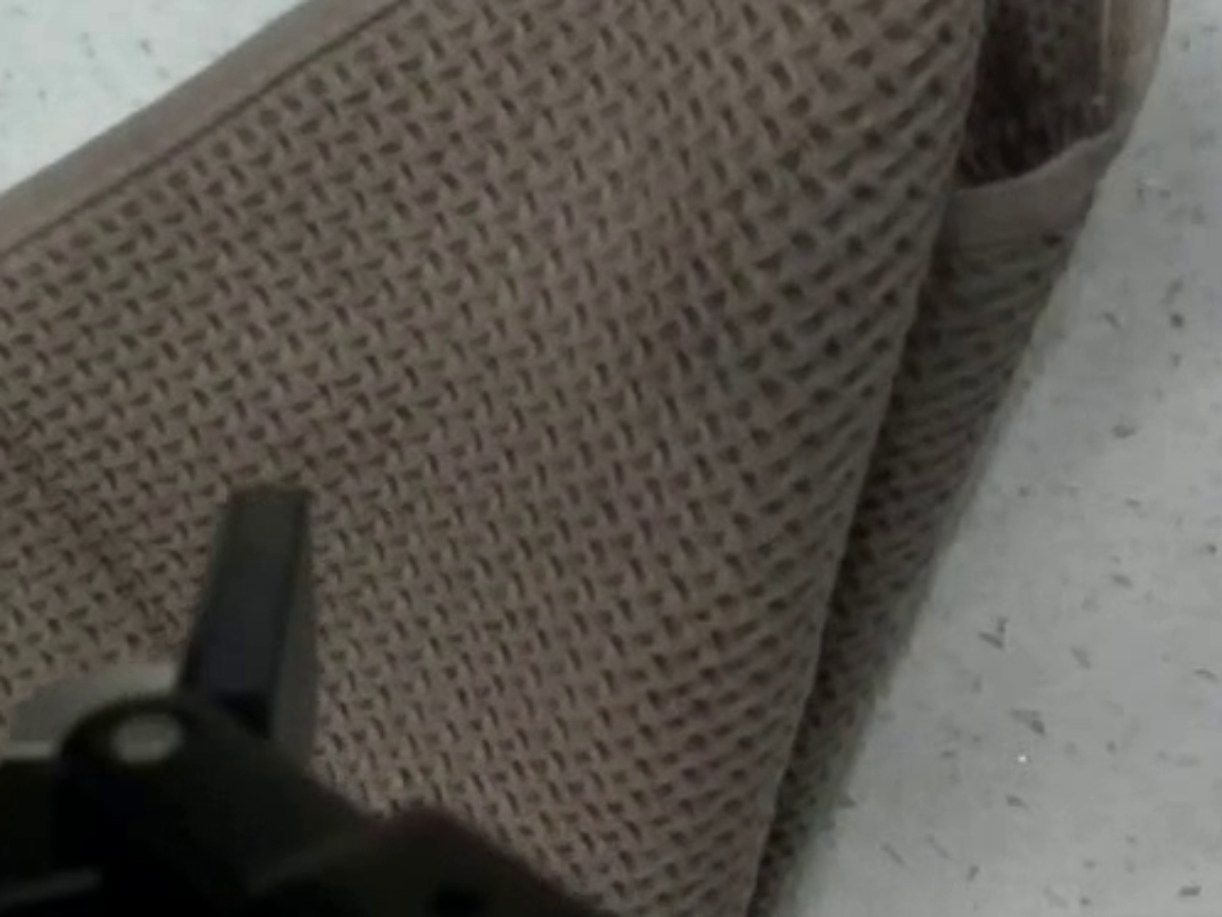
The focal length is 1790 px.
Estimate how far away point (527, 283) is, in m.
0.23
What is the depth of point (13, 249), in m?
0.25
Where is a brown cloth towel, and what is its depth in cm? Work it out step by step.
Location: (556, 264)
Edges: (171, 94), (755, 885)
Span in the image = sqrt((755 - 171)**2 + (885 - 94)**2) = 983 px
Physical span ~ 13.5 cm
Distance from the camera = focal length * physical span / span in the image = 1790 * 13.5 / 983 = 24.6 cm
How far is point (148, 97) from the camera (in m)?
0.25
